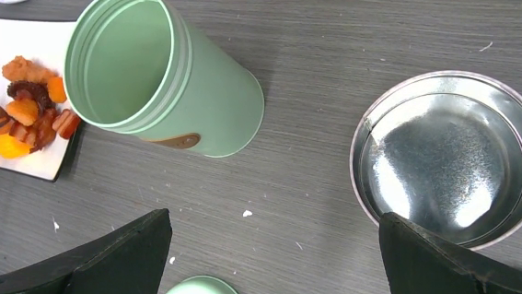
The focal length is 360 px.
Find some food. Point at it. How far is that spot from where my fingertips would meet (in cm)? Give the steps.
Where the fingertips would meet: at (273, 218), depth ≈ 14.9 cm
Food: at (24, 109), depth ≈ 44.9 cm
Forward = object depth − fingertip depth = 44.9 − 14.9 = 30.0 cm
Right of the fingertips ≈ -31.7 cm
Down from the fingertips ≈ -10.1 cm
Total distance = √(forward² + right² + down²) = √(30.0² + (-31.7)² + (-10.1)²) = 44.8 cm
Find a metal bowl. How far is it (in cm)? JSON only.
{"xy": [452, 148], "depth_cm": 31.2}
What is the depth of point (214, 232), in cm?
39.2
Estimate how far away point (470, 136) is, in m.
0.307
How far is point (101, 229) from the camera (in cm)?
44.8
